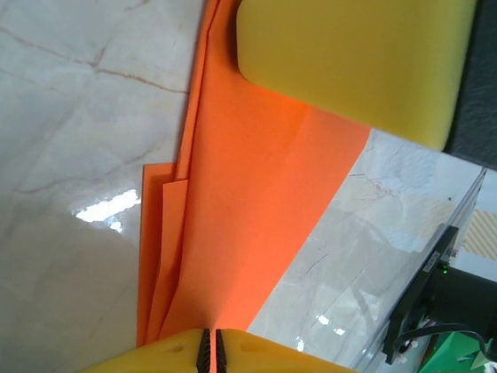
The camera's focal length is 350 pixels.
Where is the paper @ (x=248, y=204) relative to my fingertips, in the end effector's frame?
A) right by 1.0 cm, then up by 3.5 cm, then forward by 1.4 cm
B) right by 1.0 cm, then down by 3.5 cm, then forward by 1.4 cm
A)

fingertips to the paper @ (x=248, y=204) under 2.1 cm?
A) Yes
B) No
B)

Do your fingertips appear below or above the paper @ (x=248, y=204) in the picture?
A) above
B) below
B)

